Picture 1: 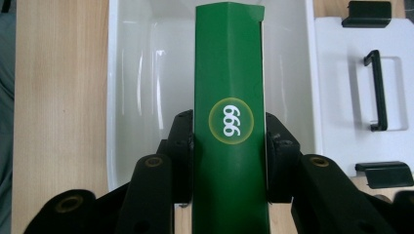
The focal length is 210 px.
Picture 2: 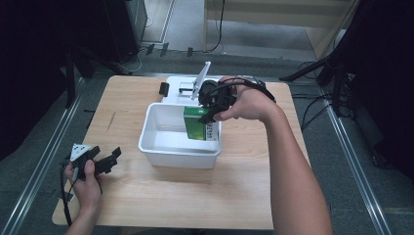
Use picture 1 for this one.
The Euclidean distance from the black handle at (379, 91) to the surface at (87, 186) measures 39.3 cm.
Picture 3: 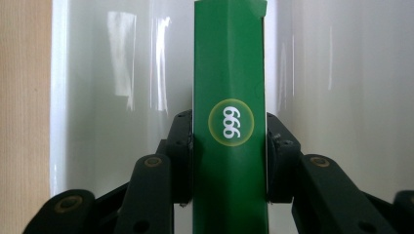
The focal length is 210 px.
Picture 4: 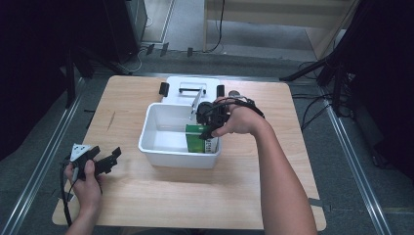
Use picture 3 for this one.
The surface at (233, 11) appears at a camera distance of 8.5 cm.
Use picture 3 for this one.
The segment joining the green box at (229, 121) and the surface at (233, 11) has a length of 4.4 cm.
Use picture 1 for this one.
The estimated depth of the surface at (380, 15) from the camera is 29.5 cm.
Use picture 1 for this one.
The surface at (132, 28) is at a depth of 24.8 cm.
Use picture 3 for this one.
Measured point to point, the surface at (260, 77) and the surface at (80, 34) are 20.9 cm apart.
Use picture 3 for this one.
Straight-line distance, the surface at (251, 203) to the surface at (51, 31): 25.4 cm.
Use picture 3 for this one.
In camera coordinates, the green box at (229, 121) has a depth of 8.1 cm.
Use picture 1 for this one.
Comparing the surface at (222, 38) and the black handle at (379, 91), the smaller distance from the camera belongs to the surface at (222, 38).
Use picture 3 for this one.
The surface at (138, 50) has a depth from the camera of 21.5 cm.
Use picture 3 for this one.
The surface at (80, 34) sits 21.4 cm from the camera.
